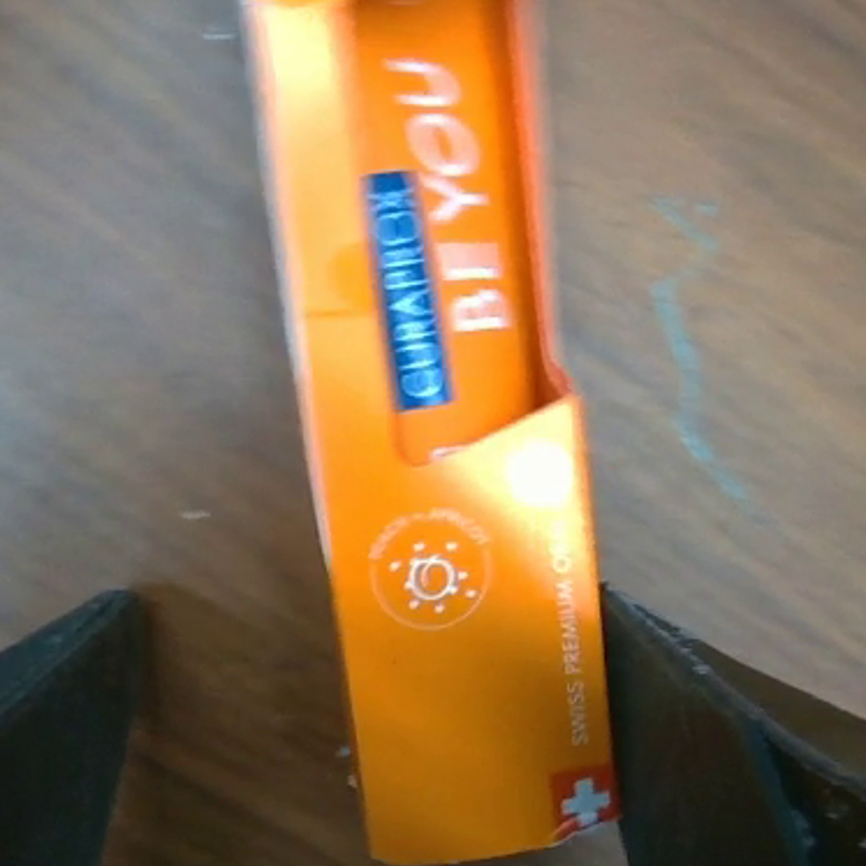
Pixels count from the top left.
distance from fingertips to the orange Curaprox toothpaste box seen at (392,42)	3 inches
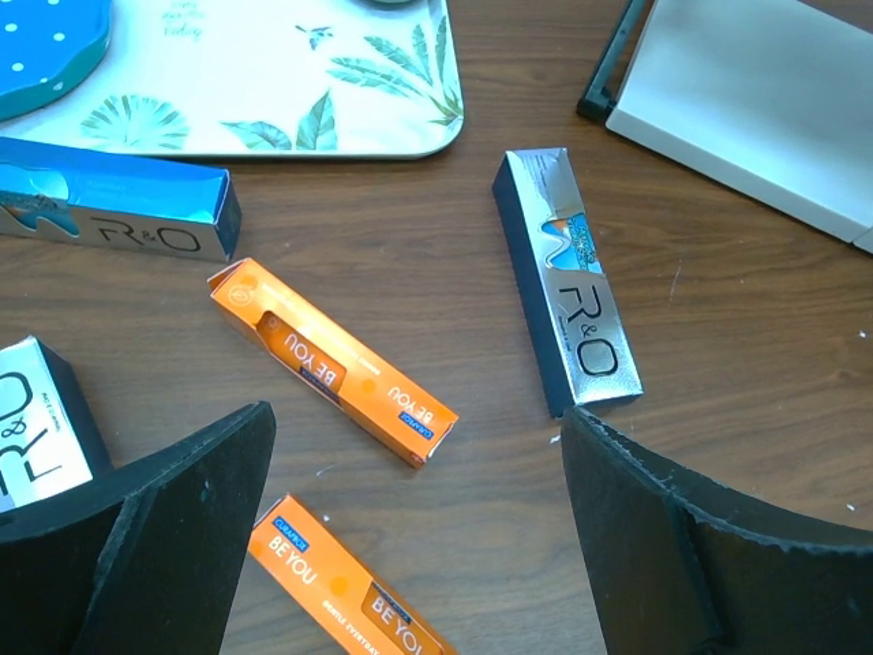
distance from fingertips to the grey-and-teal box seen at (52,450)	9 inches
